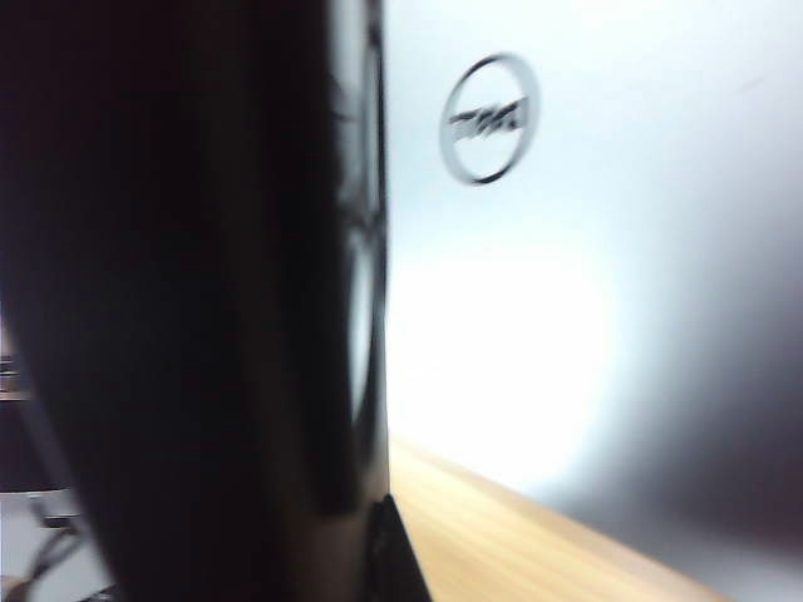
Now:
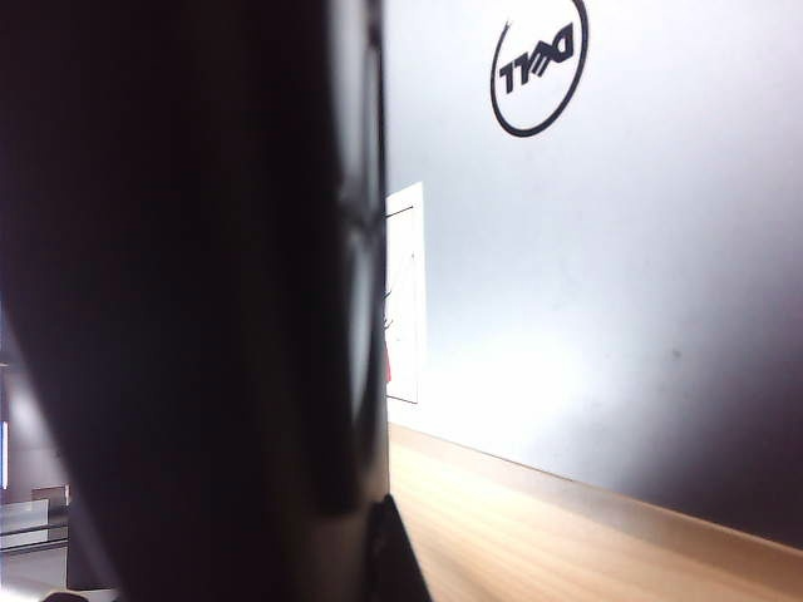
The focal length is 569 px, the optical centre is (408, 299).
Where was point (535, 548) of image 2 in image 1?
[440, 515]
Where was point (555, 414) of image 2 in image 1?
[472, 420]
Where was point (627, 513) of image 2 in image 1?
[518, 498]
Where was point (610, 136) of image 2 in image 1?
[545, 207]
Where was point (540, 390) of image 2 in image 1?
[462, 399]
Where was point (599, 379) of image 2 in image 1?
[510, 401]
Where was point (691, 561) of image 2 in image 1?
[562, 541]
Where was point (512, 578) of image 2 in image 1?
[418, 536]
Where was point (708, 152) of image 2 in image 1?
[617, 248]
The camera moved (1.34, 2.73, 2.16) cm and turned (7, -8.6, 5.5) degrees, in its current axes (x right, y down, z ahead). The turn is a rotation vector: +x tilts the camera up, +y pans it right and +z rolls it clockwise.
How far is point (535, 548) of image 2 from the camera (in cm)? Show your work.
Match in image 1: (440, 515)
Lens distortion: small
Corrected for the turn = (440, 515) rotated by (-7, 8.6, -5.5) degrees = (557, 596)
Disparity in y = 596 − 548 = 48 px
Pixels from centre = 596 − 299 = 297 px
Depth = (focal length × move down − pixels from centre × move ahead) / disparity = (569 × 2.73 − 297 × 2.16) / 48 = (1553.37 − 641.52) / 48 = 911.85 / 48 = 19.0 cm
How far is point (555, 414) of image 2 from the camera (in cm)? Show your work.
Match in image 1: (472, 420)
Lens distortion: small
Corrected for the turn = (472, 420) rotated by (-7, 8.6, -5.5) degrees = (580, 489)
Disparity in y = 489 − 414 = 75 px
Pixels from centre = 489 − 299 = 190 px
Depth = (focal length × move down − pixels from centre × move ahead) / disparity = (569 × 2.73 − 190 × 2.16) / 75 = (1553.37 − 410.4) / 75 = 1142.97 / 75 = 15.2 cm
